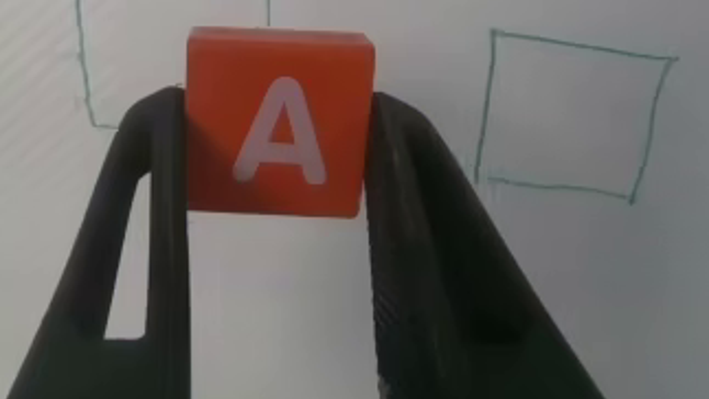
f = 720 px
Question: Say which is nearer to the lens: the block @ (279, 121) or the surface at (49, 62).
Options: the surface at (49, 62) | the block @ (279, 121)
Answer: the block @ (279, 121)

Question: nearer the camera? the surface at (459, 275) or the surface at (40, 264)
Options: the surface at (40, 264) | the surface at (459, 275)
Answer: the surface at (459, 275)

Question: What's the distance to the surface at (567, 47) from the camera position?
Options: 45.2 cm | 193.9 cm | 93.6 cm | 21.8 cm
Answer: 21.8 cm

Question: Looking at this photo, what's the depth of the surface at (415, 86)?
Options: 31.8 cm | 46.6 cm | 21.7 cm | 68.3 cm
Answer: 21.7 cm

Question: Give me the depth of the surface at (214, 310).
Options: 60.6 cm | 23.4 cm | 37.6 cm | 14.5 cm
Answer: 23.4 cm

